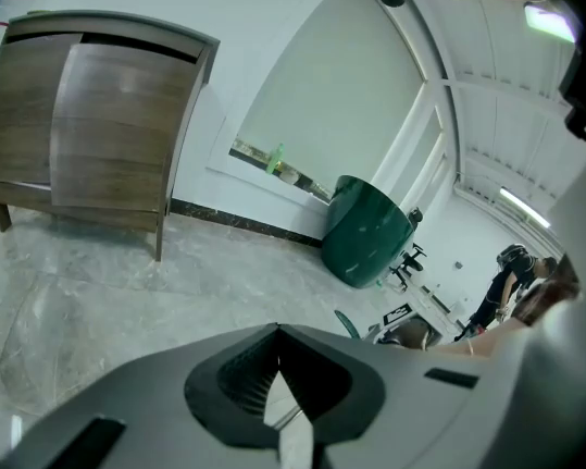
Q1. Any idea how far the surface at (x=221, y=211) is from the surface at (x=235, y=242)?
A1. The estimated distance from the surface at (x=235, y=242) to the surface at (x=221, y=211) is 0.248 m.

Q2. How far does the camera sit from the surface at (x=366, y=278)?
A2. In camera coordinates, the surface at (x=366, y=278) has a depth of 1.277 m.

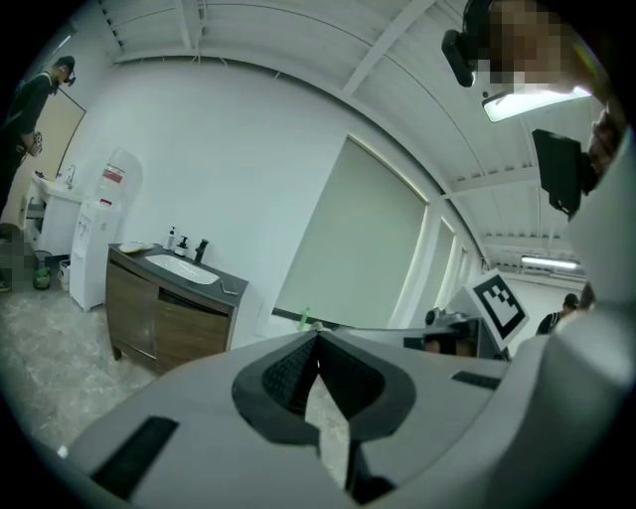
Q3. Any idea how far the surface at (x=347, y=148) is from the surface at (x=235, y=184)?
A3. The estimated distance from the surface at (x=235, y=184) to the surface at (x=347, y=148) is 1.274 m.

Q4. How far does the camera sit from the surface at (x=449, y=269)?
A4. In camera coordinates, the surface at (x=449, y=269) has a depth of 2.272 m.

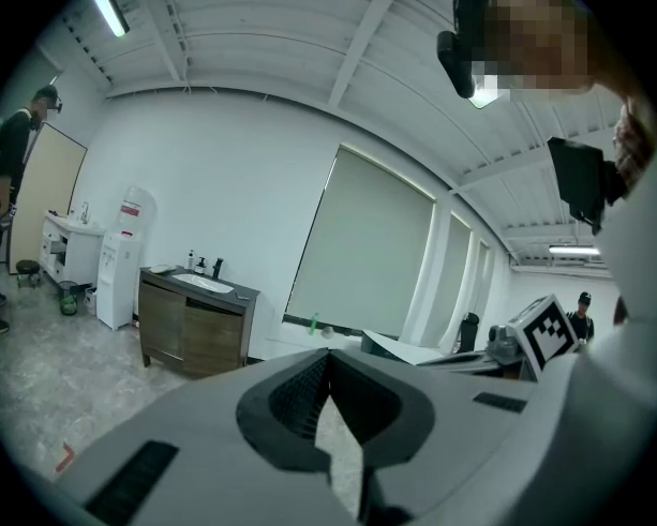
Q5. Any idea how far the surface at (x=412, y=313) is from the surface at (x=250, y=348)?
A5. The estimated distance from the surface at (x=250, y=348) to the surface at (x=412, y=313) is 2.026 m.

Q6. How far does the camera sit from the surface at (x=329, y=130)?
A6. In camera coordinates, the surface at (x=329, y=130) has a depth of 1.560 m.

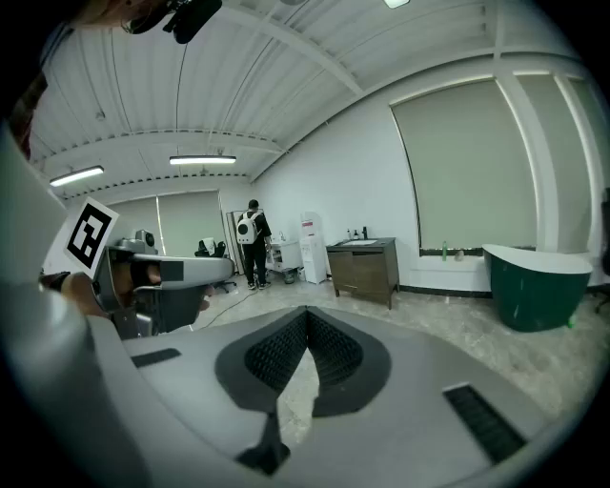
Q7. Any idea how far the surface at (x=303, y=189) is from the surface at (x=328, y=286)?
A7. The estimated distance from the surface at (x=328, y=286) to the surface at (x=303, y=189) is 1.922 m.

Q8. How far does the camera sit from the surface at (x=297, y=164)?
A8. In camera coordinates, the surface at (x=297, y=164) has a depth of 2.807 m.

